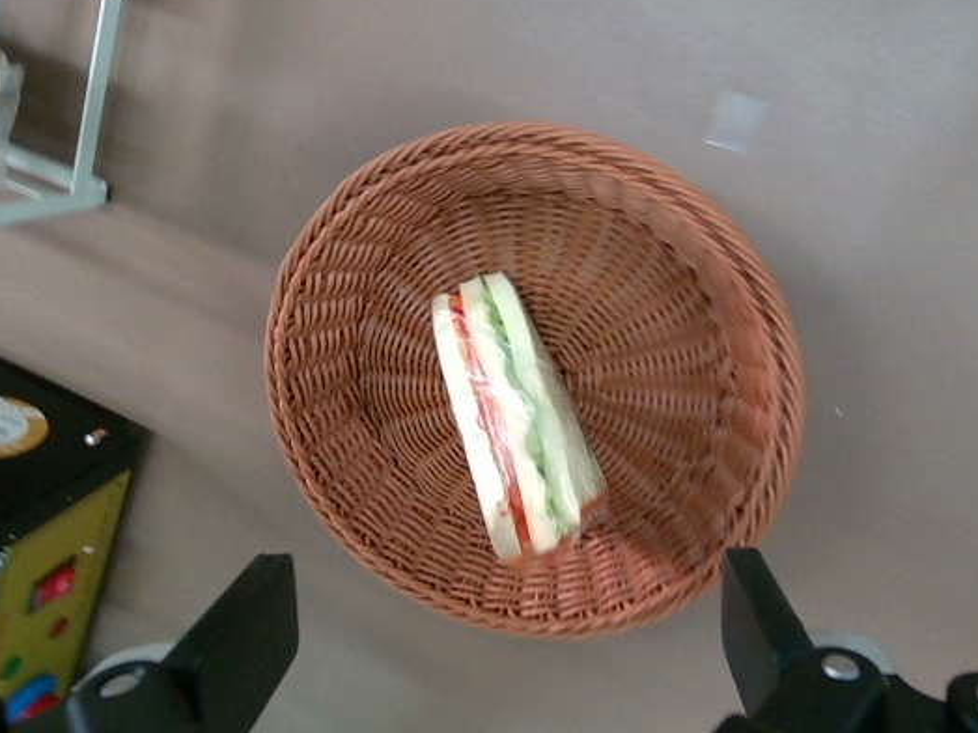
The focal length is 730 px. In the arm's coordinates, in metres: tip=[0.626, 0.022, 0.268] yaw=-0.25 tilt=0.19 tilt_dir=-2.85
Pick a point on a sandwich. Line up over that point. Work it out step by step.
Sandwich: pixel (534, 467)
Where the gripper would land: (605, 271)
Gap right in the image ≈ -0.025 m
Gap up in the image ≈ -0.072 m
Image right, in the arm's axes = (cos(yaw), sin(yaw)) = (cos(-0.25), sin(-0.25)) = (0.969, -0.247)
Image up, in the arm's axes = (-sin(yaw), cos(yaw)) = (0.247, 0.969)
Move = gap right × image right + gap up × image up = -0.025 × (0.969, -0.247) + (-0.072) × (0.247, 0.969) = (-0.042, -0.064) m
New position = tip + move = (0.626, 0.022) + (-0.042, -0.064) = (0.584, -0.042) m
Distance to move = √((-0.042)² + (-0.064)²) = 0.077 m
Lined up before the move (within 0.02 m)? 0.077 ≥ 0.02, so no
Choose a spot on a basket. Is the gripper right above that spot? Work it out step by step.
Basket: pixel (654, 303)
Where the gripper would land: (605, 271)
Gap right in the image ≈ 0.027 m
Gap up in the image ≈ -0.017 m
Image right, in the arm's axes = (cos(yaw), sin(yaw)) = (cos(-0.25), sin(-0.25)) = (0.969, -0.247)
Image up, in the arm's axes = (-sin(yaw), cos(yaw)) = (0.247, 0.969)
Move = gap right × image right + gap up × image up = 0.027 × (0.969, -0.247) + (-0.017) × (0.247, 0.969) = (0.022, -0.023) m
New position = tip + move = (0.626, 0.022) + (0.022, -0.023) = (0.648, -0.001) m
Distance to move = √(0.022² + (-0.023)²) = 0.032 m
Lined up (within 0.02 m)? 0.032 ≥ 0.02, so no
